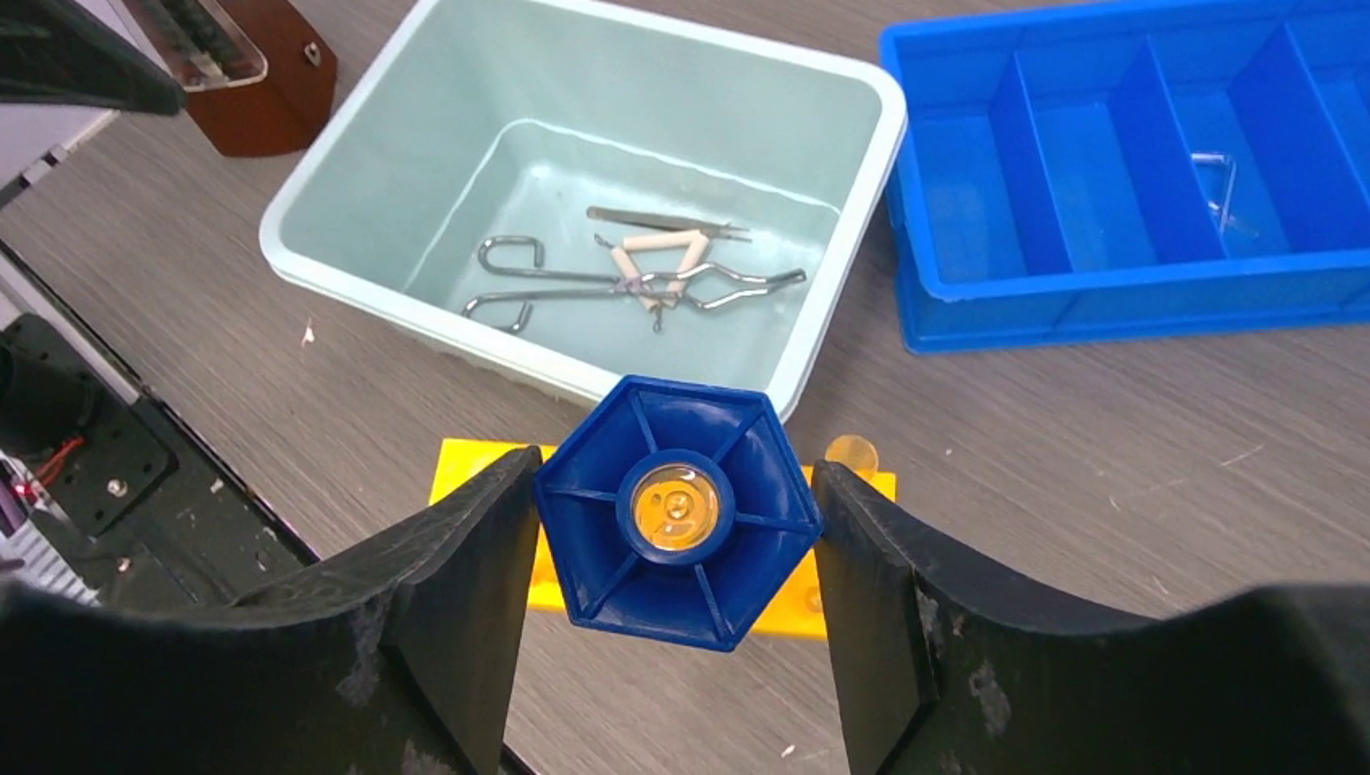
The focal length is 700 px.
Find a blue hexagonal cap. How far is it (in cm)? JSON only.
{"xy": [682, 520], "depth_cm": 12.6}
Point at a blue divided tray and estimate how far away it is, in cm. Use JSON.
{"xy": [1157, 89], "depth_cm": 43.1}
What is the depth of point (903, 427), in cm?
43.2
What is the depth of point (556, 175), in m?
0.526
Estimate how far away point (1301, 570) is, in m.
0.379
